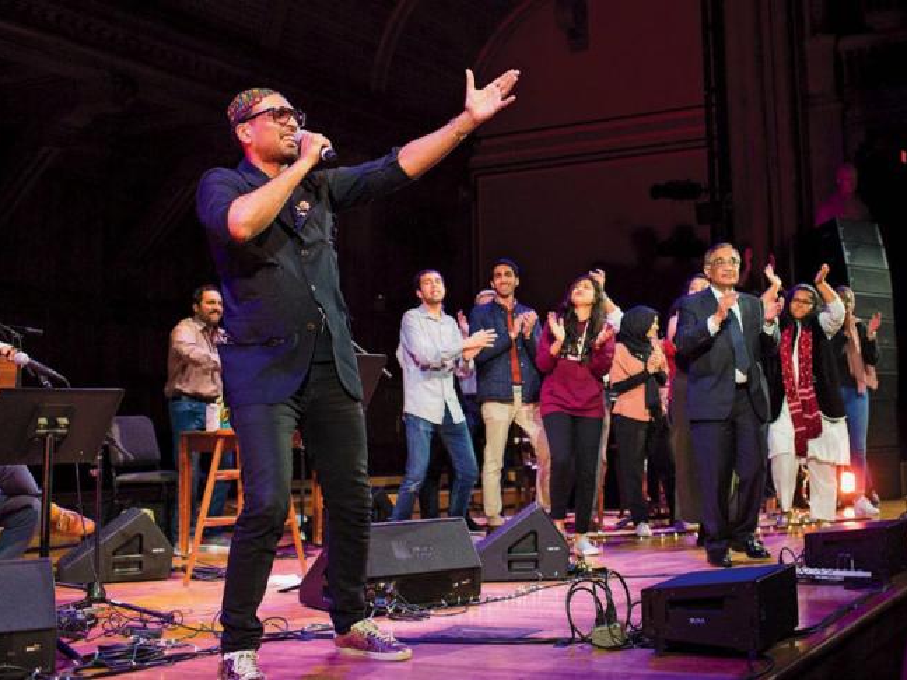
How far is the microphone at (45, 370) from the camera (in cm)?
471.1
